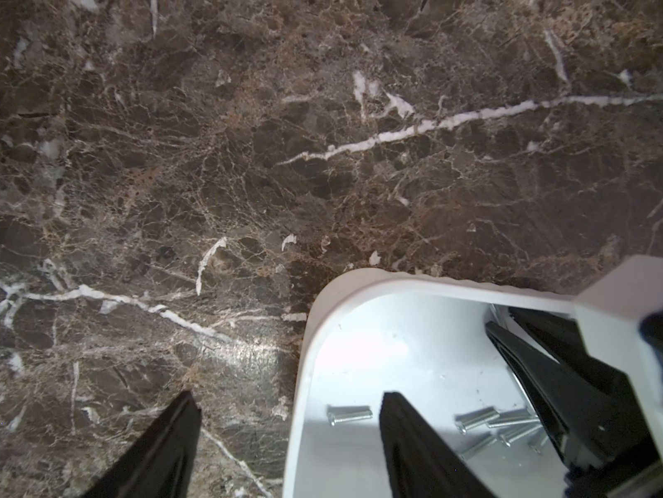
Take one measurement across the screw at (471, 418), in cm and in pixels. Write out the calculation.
Actual span ≈ 3.3 cm
Edges: (456, 426), (494, 408)
Span in pixels = sqrt((494 - 456)^2 + (426 - 408)^2) = 42 px
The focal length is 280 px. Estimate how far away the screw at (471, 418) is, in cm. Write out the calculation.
Depth = focal length * actual span / span in pixels = 280 * 3.3 / 42 = 22.0 cm
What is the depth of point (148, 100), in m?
0.17
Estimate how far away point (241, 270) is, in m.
0.19
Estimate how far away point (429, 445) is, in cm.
6.9
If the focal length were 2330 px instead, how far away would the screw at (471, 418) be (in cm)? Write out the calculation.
Depth = focal length * actual span / span in pixels = 2330 * 3.3 / 42 = 183.1 cm
